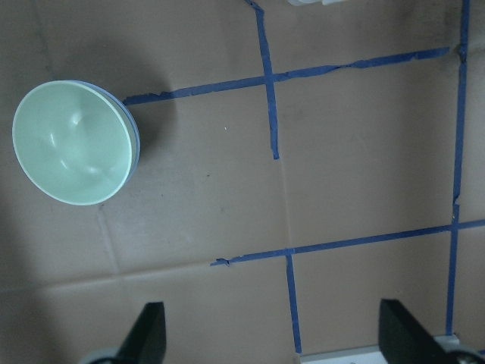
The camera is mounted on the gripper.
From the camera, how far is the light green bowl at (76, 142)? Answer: Approximately 43.5 centimeters
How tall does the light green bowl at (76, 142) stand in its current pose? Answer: Approximately 7.1 centimeters
